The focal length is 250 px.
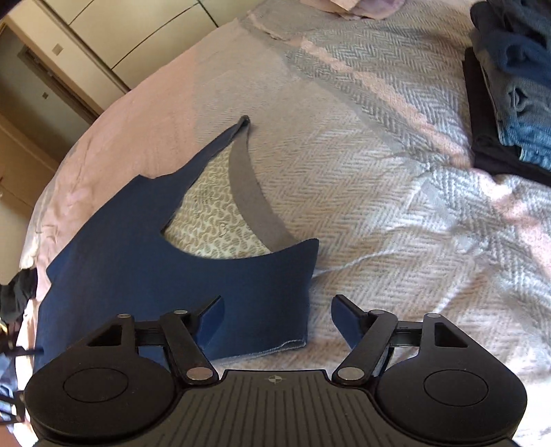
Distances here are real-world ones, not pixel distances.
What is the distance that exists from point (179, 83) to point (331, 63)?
51.4 cm

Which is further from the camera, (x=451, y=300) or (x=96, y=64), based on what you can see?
(x=96, y=64)

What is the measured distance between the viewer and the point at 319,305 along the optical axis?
7.24 inches

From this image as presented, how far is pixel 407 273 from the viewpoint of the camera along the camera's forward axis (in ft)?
0.54

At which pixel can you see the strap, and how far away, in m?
(224, 140), 0.348 m

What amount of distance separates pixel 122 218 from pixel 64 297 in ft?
0.76

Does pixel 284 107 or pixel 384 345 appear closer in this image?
pixel 384 345

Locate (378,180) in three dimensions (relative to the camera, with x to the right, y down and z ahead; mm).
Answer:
(93, -50, 208)

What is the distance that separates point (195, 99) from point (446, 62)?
0.49m

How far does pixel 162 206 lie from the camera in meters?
0.34

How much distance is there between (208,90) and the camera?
491 millimetres

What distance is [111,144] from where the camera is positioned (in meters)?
0.69

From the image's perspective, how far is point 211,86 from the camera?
0.49 meters

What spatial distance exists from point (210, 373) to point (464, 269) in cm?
17.3

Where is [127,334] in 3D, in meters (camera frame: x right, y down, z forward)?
(-0.048, 0.032, 0.073)

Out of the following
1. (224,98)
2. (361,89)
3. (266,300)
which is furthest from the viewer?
(224,98)

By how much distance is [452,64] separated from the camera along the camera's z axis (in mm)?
219

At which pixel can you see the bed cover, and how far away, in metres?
[396,192], 0.195 metres

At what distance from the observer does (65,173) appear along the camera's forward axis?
0.85 meters
